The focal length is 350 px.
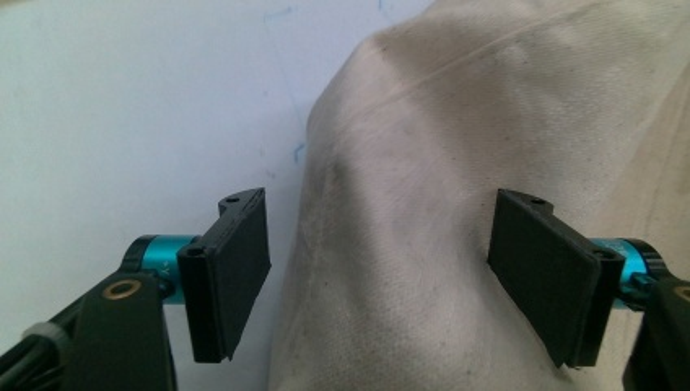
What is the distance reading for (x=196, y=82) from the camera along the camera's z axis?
14.6 cm

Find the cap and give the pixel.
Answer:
[454,163]

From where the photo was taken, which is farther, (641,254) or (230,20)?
(230,20)

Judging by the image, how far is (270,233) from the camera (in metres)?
0.114

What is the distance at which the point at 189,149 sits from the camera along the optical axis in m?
0.135

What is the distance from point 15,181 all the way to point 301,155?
0.354ft

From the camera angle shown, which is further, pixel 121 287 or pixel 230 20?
pixel 230 20

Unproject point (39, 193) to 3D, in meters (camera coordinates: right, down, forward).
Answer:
(-0.113, -0.001, 0.130)

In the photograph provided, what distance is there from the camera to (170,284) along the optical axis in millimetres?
74

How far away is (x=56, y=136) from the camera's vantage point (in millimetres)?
138

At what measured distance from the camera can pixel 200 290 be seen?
69 mm

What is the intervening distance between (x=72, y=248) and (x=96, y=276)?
0.048ft

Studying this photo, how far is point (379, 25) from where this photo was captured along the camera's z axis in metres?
0.155

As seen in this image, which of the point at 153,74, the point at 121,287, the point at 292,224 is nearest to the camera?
the point at 121,287

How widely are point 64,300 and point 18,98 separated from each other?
0.293 feet

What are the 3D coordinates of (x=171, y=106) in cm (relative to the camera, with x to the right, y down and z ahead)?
(-7.0, -3.6, 14.2)

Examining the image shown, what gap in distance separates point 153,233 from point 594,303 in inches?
5.08

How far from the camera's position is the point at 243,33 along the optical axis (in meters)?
0.154
